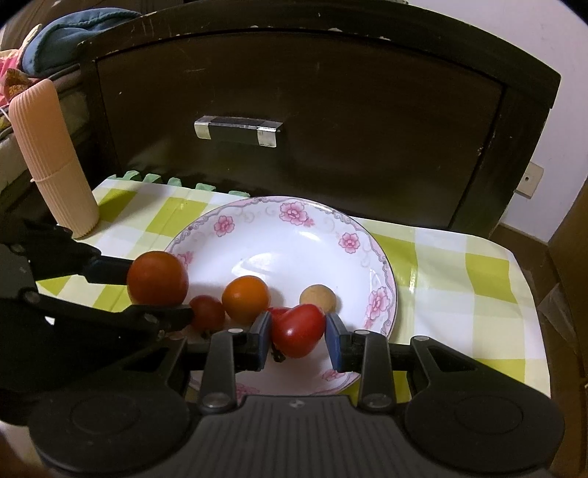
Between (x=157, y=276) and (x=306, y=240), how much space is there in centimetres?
13.5

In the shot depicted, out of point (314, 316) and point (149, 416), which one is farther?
point (314, 316)

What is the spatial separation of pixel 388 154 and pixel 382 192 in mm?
41

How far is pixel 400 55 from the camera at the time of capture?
0.156m

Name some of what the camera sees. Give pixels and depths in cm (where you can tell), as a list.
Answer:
- orange fruit [245, 298]: 18.4 cm
- clear handle [239, 131]
- small tan round fruit [317, 299]
- small red tomato [207, 311]: 17.9 cm
- ribbed beige cylinder [55, 162]
- large red-brown tomato [157, 278]: 14.9 cm

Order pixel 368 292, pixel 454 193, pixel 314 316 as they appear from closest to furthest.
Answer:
pixel 314 316
pixel 368 292
pixel 454 193

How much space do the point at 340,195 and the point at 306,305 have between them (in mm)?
159

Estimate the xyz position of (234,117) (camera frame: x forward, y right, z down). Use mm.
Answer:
(241, -61, -136)

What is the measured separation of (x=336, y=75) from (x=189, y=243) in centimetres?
18.6

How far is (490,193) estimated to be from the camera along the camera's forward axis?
205mm

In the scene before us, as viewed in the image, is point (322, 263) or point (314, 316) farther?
point (322, 263)

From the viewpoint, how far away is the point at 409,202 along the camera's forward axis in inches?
9.74

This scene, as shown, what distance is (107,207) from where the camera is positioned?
0.288 meters

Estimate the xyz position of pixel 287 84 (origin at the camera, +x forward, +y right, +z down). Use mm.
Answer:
(204, -8, -148)

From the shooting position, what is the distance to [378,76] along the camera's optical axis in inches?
6.89

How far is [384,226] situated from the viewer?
10.48 inches

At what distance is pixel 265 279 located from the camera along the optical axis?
0.224 meters

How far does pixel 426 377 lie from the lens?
64 mm
